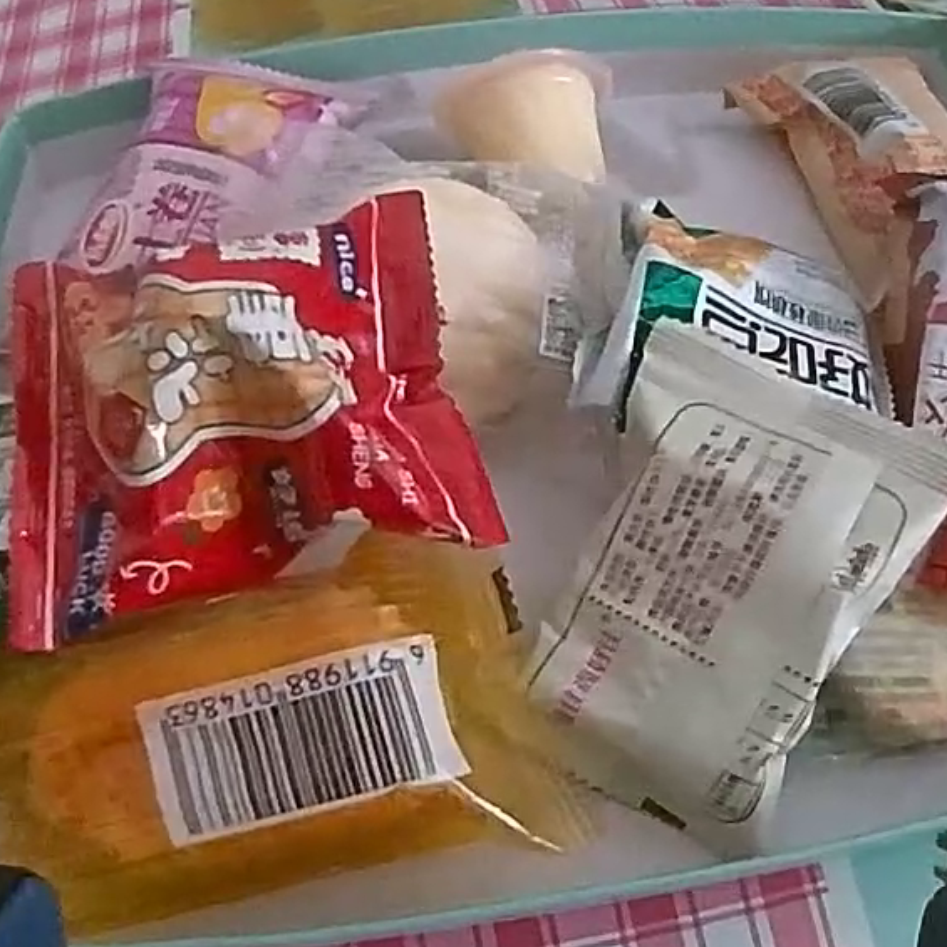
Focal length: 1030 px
**Is the 1 cm opening of the gripper too small for the barcode located at (x=347, y=726)?
(A) Yes
(B) No**
A

**What horizontal direction, left or right, takes the barcode located at (x=347, y=726) to the white packet located at (x=766, y=515) in this picture?
(A) left
(B) right**
B

**To get to the white packet located at (x=766, y=515), what vertical direction in the photo does the barcode located at (x=347, y=726) need to move in?
(A) down
(B) up**
B

